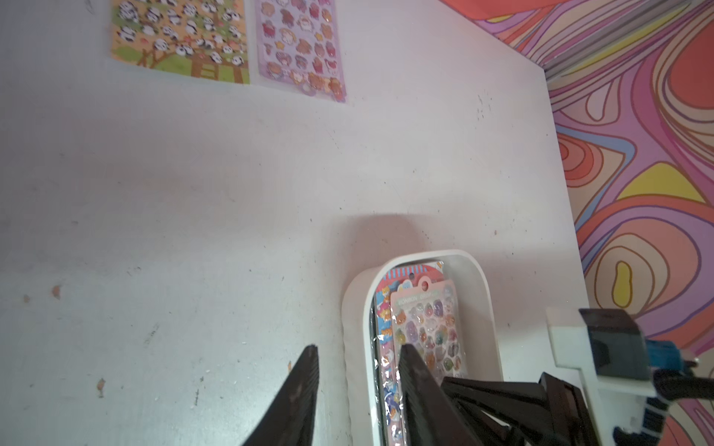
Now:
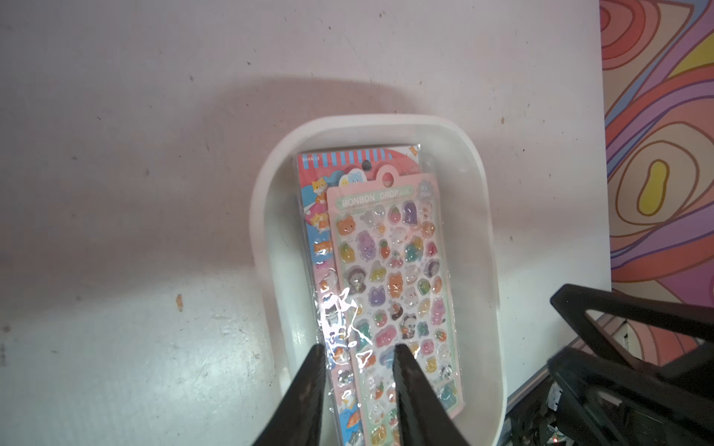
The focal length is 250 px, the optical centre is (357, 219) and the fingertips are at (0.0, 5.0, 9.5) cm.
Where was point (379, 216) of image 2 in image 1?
[419, 311]
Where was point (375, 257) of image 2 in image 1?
[417, 340]
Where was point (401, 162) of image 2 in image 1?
[432, 273]
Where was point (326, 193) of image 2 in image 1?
[390, 296]
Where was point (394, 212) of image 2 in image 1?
[429, 308]
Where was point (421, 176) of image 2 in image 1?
[444, 282]
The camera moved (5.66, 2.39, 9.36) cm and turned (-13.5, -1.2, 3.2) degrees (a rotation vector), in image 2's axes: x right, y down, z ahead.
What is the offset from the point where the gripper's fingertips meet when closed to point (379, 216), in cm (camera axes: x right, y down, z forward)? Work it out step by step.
In image 1: (419, 311)
Lens distortion: small
Corrected for the turn = (419, 311) rotated by (13.5, 1.2, -3.2) degrees = (424, 245)
Disparity in x = 424 - 379 = 45 px
Pixels from centre = 424 - 357 = 67 px
Depth = (focal length * move right - pixels from centre * move ahead) / disparity = (250 * 5.66 - 67 * 9.36) / 45 = (1415 - 627.12) / 45 = 787.88 / 45 = 17.5 cm
Right of the camera = (x - centre x) * depth / focal length = (379 - 357) * 17.5 / 250 = 1.5 cm
Down from the camera = (y - centre y) * depth / focal length = (216 - 219) * 17.5 / 250 = -0.2 cm
Offset = (right, down, depth) - fingertips = (1.5, -0.2, 17.5) - (0.0, 5.0, 9.5) = (1.5, -5.2, 8.0) cm
Between the fingers? no
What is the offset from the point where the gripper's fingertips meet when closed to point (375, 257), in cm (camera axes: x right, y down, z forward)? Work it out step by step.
In image 1: (417, 340)
Lens distortion: small
Corrected for the turn = (417, 340) rotated by (13.5, 1.2, -3.2) degrees = (422, 271)
Disparity in x = 422 - 375 = 47 px
Pixels from centre = 422 - 357 = 65 px
Depth = (focal length * move right - pixels from centre * move ahead) / disparity = (250 * 5.66 - 65 * 9.36) / 47 = (1415 - 608.4) / 47 = 806.6 / 47 = 17.2 cm
Right of the camera: about 1.2 cm
Down from the camera: about 2.4 cm
Offset = (right, down, depth) - fingertips = (1.2, 2.4, 17.2) - (0.0, 5.0, 9.5) = (1.2, -2.6, 7.7) cm
Between the fingers? no
